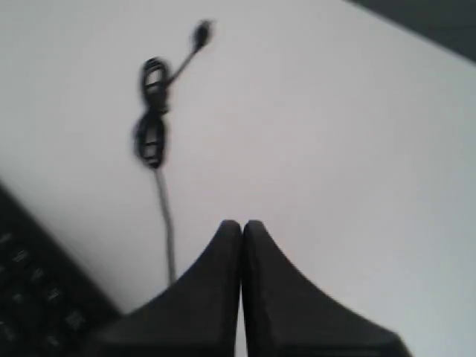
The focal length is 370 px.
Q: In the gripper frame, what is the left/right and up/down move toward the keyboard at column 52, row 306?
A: 11.4 cm left and 8.8 cm down
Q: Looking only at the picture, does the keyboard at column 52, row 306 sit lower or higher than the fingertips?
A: lower
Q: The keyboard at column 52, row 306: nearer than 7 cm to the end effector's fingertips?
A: no
